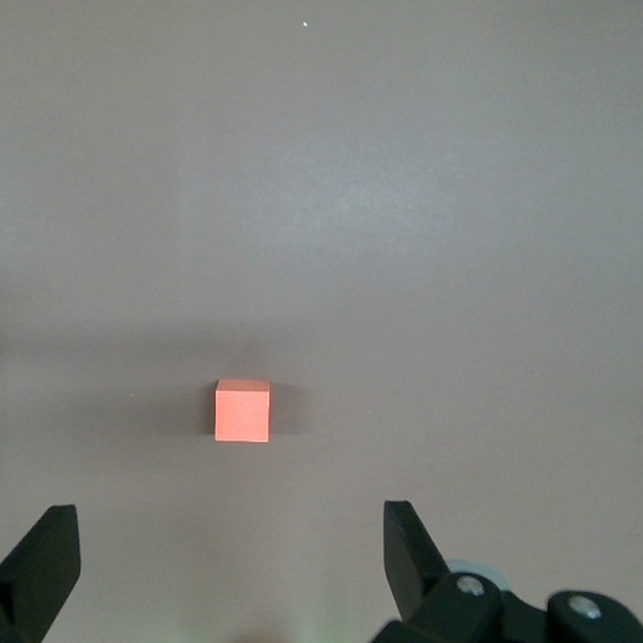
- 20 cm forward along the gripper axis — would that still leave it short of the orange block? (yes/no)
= yes
